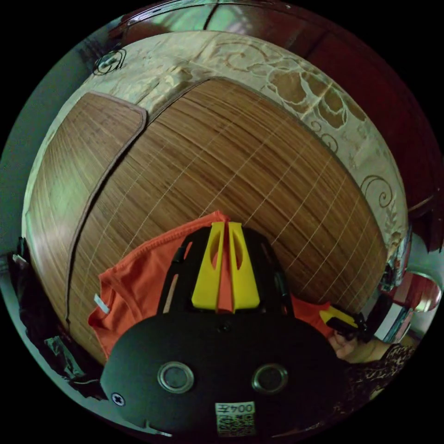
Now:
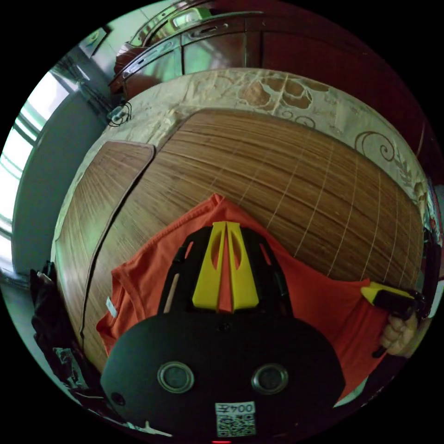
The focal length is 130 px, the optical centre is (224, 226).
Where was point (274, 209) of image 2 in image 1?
[274, 232]
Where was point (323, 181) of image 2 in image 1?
[324, 216]
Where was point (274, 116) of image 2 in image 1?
[302, 122]
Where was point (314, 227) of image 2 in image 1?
[302, 255]
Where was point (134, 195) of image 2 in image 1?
[117, 179]
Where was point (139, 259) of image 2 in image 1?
[131, 266]
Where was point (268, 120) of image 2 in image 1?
[296, 125]
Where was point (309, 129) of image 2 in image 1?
[331, 153]
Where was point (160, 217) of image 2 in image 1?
[154, 217]
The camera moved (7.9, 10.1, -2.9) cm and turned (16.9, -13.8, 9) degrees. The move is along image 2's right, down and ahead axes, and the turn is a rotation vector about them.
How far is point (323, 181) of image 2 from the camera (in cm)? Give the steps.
In image 1: (324, 216)
Lens distortion: too large to triangulate
Depth ~ 23.3 cm
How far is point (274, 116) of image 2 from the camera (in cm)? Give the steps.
In image 1: (302, 122)
Lens distortion: too large to triangulate
Depth ~ 30.5 cm
